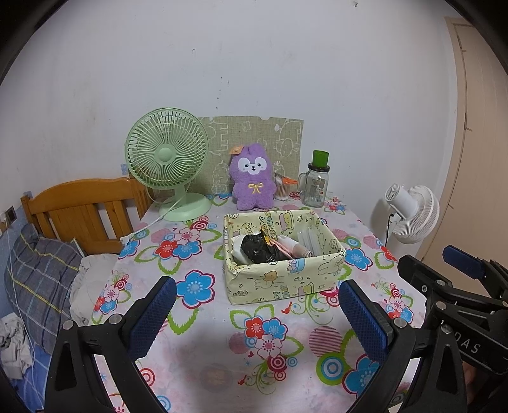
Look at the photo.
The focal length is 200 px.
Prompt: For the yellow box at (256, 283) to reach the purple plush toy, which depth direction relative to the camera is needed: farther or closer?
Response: farther

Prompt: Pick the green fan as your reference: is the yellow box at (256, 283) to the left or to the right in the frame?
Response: right

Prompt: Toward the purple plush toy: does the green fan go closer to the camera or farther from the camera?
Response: farther

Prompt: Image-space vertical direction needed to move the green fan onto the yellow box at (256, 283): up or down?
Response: down

